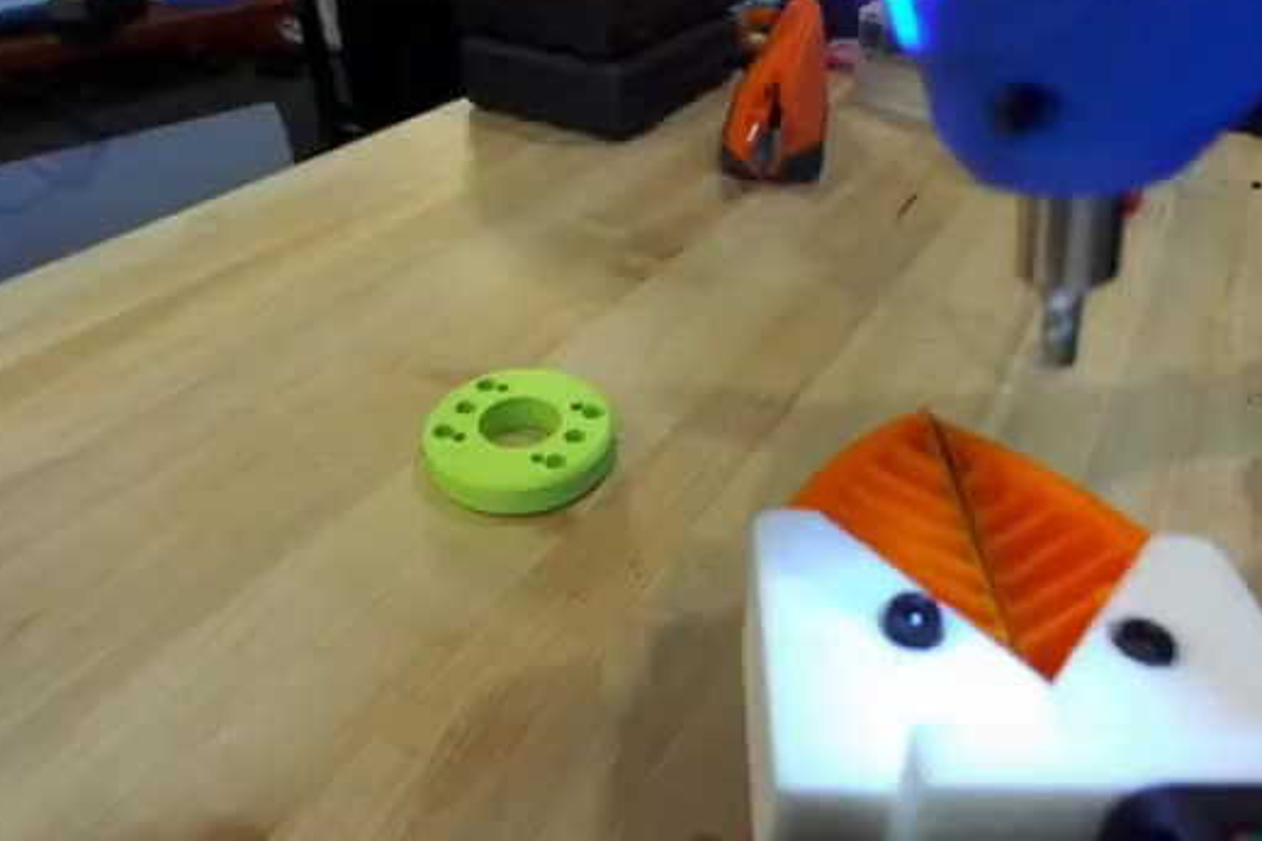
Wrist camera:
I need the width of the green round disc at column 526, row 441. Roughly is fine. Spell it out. nine centimetres
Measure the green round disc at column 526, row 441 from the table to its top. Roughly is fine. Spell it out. two centimetres
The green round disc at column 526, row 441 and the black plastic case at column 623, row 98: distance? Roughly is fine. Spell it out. forty centimetres
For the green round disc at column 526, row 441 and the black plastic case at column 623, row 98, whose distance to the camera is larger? the black plastic case
